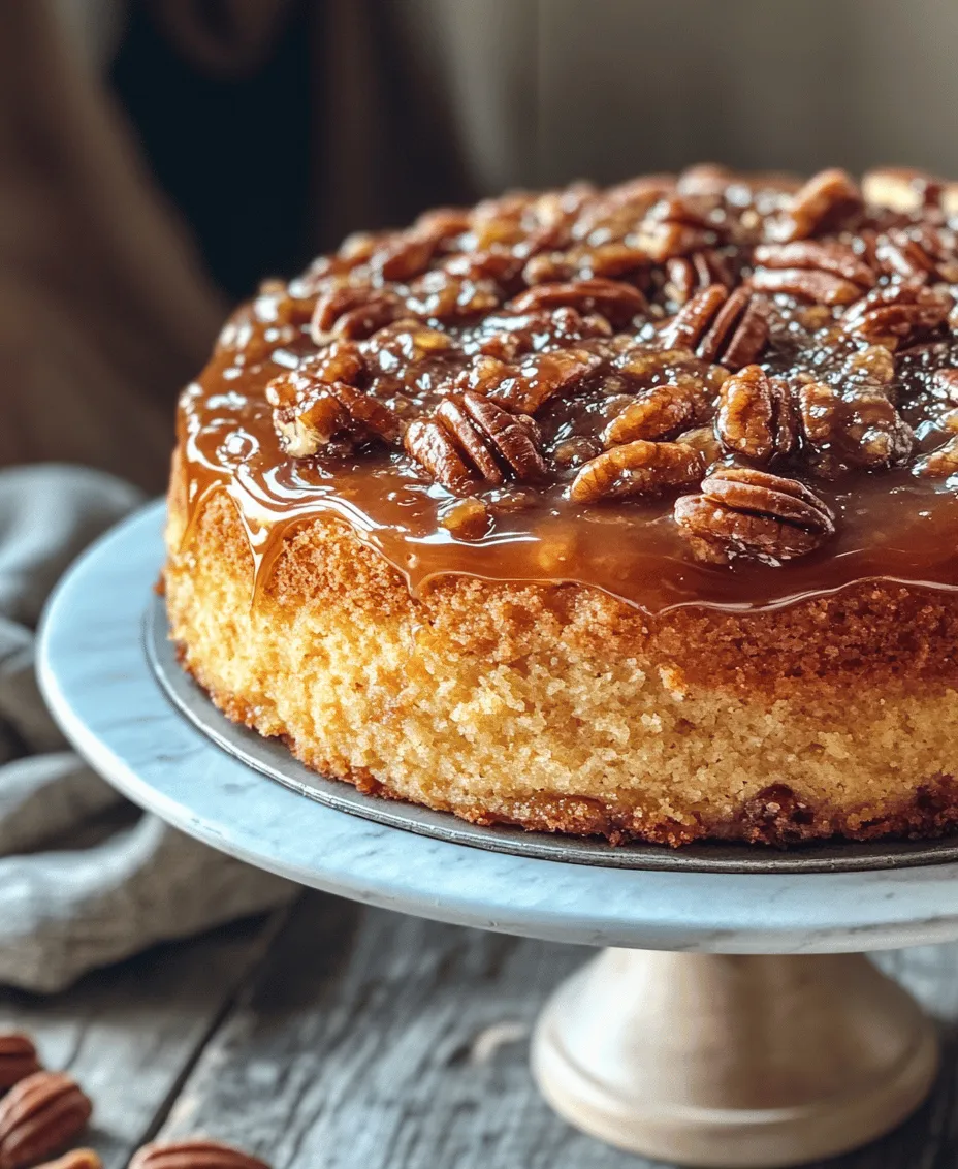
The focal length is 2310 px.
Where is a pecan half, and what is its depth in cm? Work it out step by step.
Position in the image: (753, 518)
Edge pixels: (674, 514), (833, 520)
Apparent size = sqrt((833 - 674)^2 + (520 - 514)^2) = 159 px
Real size ≈ 3.2 cm
Distance = focal length * real size / apparent size = 2310 * 3.2 / 159 = 46.5 cm
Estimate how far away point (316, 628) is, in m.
0.508
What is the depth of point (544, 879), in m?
0.475
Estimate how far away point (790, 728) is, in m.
0.482
